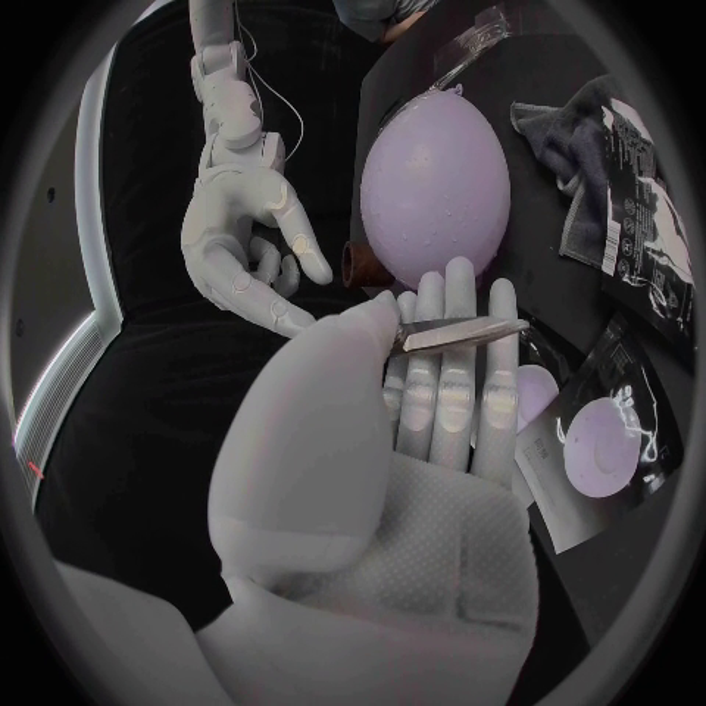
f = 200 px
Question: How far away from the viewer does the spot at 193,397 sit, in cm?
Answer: 62.0 cm

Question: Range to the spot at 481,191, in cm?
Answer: 11.4 cm

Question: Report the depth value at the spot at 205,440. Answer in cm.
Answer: 51.1 cm

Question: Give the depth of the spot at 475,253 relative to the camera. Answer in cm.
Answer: 14.1 cm

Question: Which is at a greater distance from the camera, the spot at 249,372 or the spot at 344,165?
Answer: the spot at 344,165

